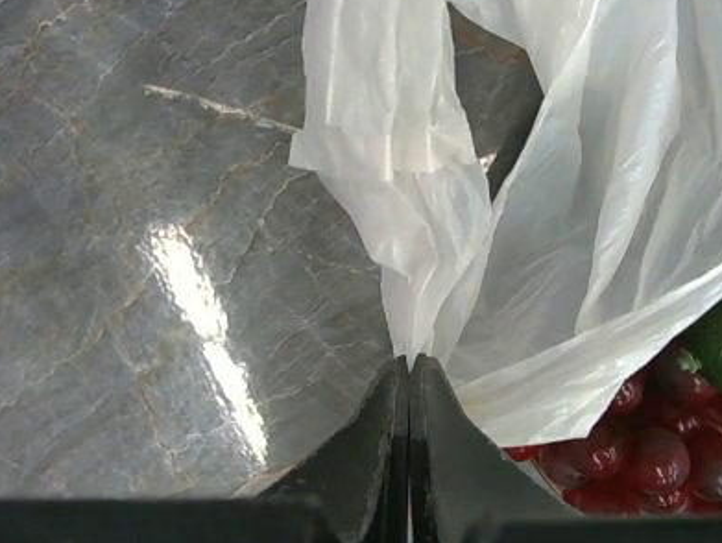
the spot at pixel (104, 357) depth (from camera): 27 centimetres
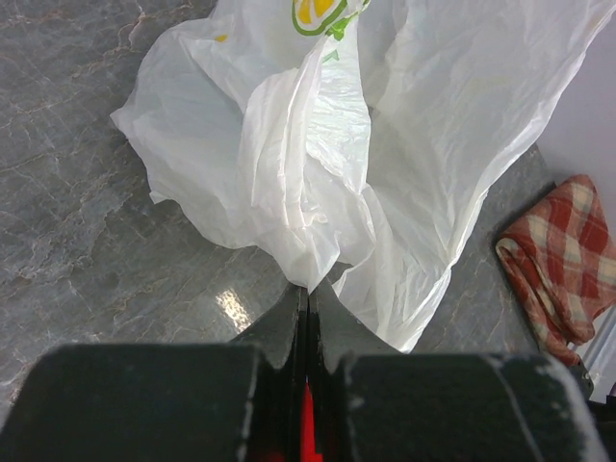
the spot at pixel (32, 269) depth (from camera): 27 centimetres
